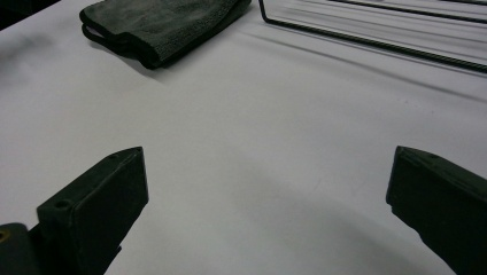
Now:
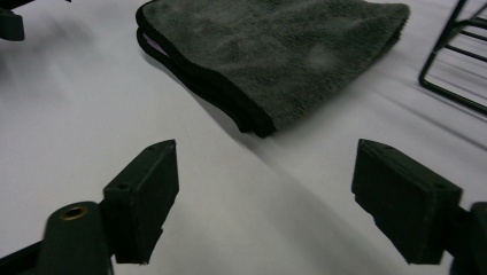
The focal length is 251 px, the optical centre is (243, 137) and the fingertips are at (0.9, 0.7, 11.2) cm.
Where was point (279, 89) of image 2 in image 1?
[163, 34]
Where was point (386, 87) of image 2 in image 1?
[244, 28]
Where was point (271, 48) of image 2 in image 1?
[166, 16]
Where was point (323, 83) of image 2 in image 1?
[190, 25]
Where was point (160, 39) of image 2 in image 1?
[96, 26]
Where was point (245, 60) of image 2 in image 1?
[147, 24]
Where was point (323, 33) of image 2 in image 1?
[201, 1]
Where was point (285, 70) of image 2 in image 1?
[169, 23]
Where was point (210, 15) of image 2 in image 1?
[132, 7]
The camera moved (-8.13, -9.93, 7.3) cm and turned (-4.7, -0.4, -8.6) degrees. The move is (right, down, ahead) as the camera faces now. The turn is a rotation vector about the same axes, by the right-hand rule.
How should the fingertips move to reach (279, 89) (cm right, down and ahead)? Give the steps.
In image 1: (163, 34)
Lens distortion: small
Corrected for the turn = (163, 34) rotated by (4.7, 0.4, 8.6) degrees = (180, -2)
Parallax in x = 180 - 279 = -99 px
Pixels from centre = 180 - 243 = -63 px
Depth = (focal length · move right - pixels from centre · move ahead) / parallax = (251 · (-8.13) - (-63) · 7.3) / (-99) = (-2040.63 - (-459.9)) / (-99) = -1580.73 / (-99) = 16.0 cm
Right of the camera = (x - centre x) · depth / focal length = (279 - 243) · 16.0 / 251 = 2.3 cm
Down from the camera = (y - centre y) · depth / focal length = (89 - 137) · 16.0 / 251 = -3.1 cm
Offset = (right, down, depth) - fingertips = (2.3, -3.1, 16.0) - (0.9, 0.7, 11.2) = (1.4, -3.8, 4.8) cm
Between the fingers? no
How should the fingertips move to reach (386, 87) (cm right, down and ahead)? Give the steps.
In image 1: (244, 28)
Lens distortion: small
Corrected for the turn = (244, 28) rotated by (4.7, 0.4, 8.6) degrees = (264, 4)
Parallax in x = 264 - 386 = -122 px
Pixels from centre = 264 - 243 = 21 px
Depth = (focal length · move right - pixels from centre · move ahead) / parallax = (251 · (-8.13) - 21 · 7.3) / (-122) = (-2040.63 - 153.3) / (-122) = -2193.93 / (-122) = 18.0 cm
Right of the camera = (x - centre x) · depth / focal length = (386 - 243) · 18.0 / 251 = 10.3 cm
Down from the camera = (y - centre y) · depth / focal length = (87 - 137) · 18.0 / 251 = -3.6 cm
Offset = (right, down, depth) - fingertips = (10.3, -3.6, 18.0) - (0.9, 0.7, 11.2) = (9.4, -4.3, 6.8) cm
Between the fingers? no
